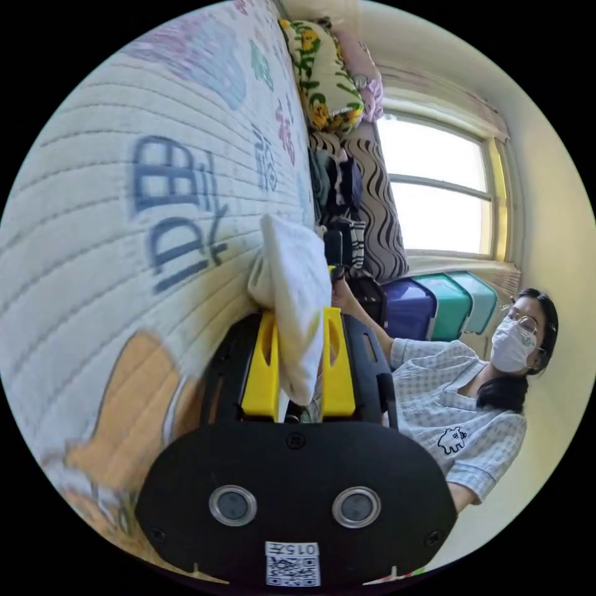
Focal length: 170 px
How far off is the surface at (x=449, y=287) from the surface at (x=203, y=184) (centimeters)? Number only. 145.7
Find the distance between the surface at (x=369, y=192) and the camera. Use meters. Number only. 0.960
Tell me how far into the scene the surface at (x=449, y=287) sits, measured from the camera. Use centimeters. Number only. 98.4
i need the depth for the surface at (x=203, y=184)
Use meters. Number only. 0.069
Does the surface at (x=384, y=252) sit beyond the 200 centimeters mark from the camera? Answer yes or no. No
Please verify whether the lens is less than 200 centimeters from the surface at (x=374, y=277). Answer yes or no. Yes
